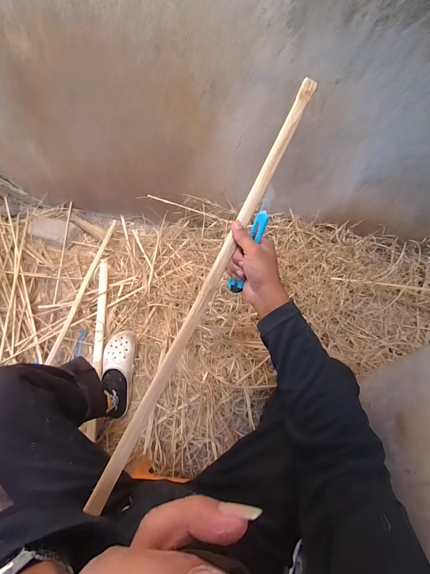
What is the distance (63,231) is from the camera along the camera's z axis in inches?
44.57

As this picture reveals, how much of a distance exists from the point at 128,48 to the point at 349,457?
3.001 feet

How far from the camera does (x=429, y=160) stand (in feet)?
2.424

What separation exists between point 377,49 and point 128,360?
958 millimetres

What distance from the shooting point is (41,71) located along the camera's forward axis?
2.420 ft

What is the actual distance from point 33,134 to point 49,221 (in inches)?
13.81

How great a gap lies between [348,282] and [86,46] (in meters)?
0.979

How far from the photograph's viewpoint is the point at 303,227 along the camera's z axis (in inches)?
38.23

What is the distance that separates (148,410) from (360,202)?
86.8 centimetres

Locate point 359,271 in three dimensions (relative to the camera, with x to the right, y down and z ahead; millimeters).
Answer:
(475, -48, 914)

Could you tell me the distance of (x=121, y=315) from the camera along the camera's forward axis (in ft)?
3.055

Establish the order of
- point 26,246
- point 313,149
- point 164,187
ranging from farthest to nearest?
point 26,246 > point 164,187 > point 313,149

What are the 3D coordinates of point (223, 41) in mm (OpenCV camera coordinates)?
(18, -531, 603)

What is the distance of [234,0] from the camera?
1.797ft

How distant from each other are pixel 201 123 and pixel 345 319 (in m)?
0.741

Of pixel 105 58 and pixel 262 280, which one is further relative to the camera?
pixel 105 58

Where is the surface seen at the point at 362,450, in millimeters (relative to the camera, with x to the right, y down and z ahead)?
(172, 192, 319)

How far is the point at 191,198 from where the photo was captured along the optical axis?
3.219 feet

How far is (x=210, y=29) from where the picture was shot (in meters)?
0.591

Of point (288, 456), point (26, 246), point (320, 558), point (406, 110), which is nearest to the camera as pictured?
point (320, 558)

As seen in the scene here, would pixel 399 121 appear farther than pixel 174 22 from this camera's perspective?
Yes

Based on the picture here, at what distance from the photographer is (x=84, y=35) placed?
65.0 cm
